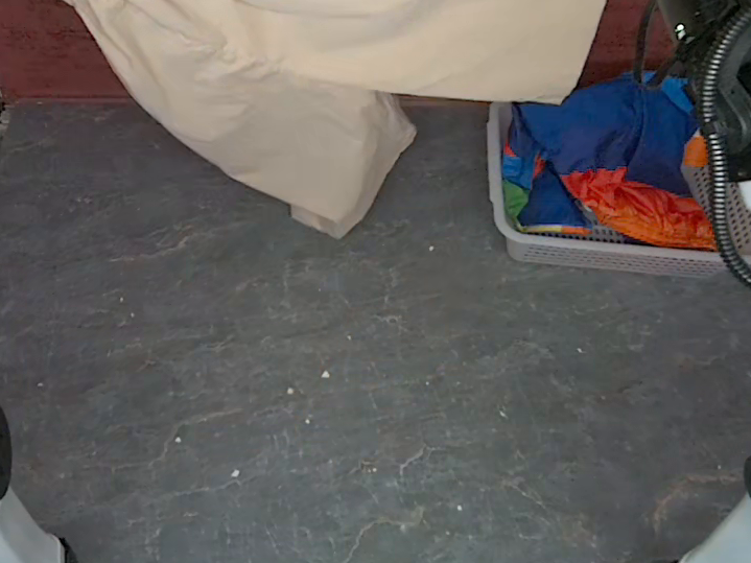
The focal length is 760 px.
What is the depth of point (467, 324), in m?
0.99
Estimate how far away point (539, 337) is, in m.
0.98
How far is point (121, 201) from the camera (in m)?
1.11
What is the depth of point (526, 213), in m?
1.07
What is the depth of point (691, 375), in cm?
95.0
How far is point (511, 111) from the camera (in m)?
1.02
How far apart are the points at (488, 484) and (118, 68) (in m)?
0.61
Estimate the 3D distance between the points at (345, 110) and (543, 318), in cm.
41.5
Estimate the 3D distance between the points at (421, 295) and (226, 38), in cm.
47.4
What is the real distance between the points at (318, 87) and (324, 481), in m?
0.45
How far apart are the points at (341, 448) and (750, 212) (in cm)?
56.5
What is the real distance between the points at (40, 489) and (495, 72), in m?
0.68
